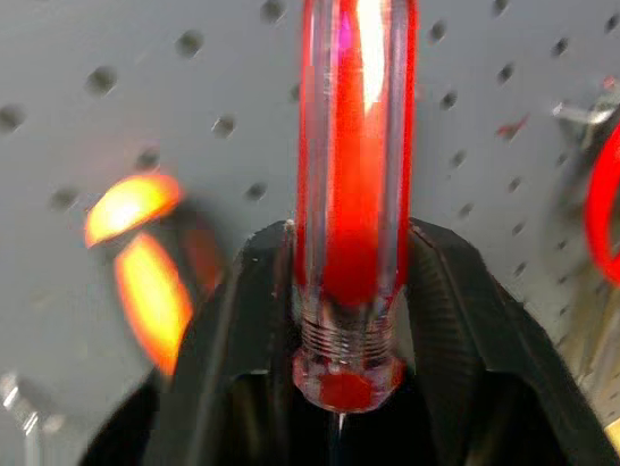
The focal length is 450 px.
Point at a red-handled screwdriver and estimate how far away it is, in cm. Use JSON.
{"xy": [354, 148], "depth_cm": 7.9}
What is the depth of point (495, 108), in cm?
15.8
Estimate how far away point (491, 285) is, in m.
0.071
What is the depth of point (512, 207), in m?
0.181
